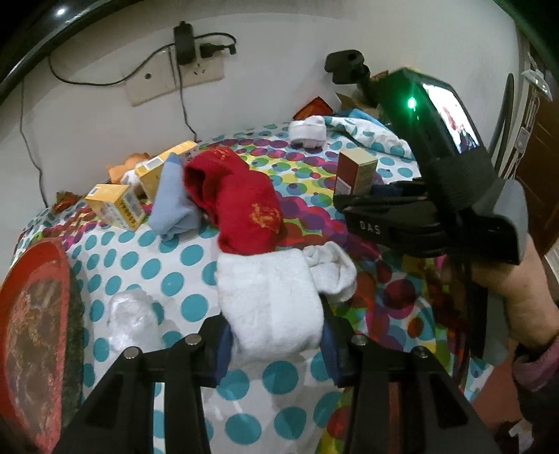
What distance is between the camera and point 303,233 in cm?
20.5

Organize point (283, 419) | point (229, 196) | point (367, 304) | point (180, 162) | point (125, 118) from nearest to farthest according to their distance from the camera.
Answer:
point (283, 419) < point (367, 304) < point (229, 196) < point (180, 162) < point (125, 118)

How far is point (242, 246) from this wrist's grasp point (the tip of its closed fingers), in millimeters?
39

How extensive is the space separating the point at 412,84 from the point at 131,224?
0.288 metres

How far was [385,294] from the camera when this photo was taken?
0.518 feet

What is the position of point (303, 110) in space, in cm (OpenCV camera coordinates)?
(5.8, -27.3, 38.7)

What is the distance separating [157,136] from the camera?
1.056 feet

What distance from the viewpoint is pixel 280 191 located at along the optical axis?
0.248 metres

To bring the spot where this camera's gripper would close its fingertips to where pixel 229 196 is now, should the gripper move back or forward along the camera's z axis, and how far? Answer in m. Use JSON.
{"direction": "forward", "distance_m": 0.038}

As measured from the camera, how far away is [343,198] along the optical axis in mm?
195

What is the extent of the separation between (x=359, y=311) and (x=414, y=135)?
0.121 m

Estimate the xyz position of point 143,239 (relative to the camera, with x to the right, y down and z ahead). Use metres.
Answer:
(-0.151, -0.002, 0.212)

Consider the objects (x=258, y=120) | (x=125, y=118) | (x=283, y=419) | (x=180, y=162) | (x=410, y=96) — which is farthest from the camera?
(x=258, y=120)

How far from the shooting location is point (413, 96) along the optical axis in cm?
7.2

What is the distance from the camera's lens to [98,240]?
21.4 cm

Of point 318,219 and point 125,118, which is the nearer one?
point 318,219

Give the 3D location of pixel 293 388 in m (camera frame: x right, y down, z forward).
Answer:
(0.012, 0.099, 0.119)

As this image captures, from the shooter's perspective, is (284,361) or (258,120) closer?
(284,361)

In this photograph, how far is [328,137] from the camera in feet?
1.125

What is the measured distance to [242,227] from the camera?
0.473 feet

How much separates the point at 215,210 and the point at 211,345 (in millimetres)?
148

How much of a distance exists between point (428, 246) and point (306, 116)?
41.2cm

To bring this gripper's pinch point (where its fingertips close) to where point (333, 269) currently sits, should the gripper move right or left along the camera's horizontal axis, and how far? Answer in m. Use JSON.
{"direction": "right", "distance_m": 0.032}

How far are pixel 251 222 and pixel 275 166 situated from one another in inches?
6.48

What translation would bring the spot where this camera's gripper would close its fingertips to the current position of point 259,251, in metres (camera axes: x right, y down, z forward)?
(-0.011, -0.027, 0.011)

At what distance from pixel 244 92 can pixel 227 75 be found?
0.050m

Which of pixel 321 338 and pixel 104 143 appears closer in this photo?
pixel 321 338
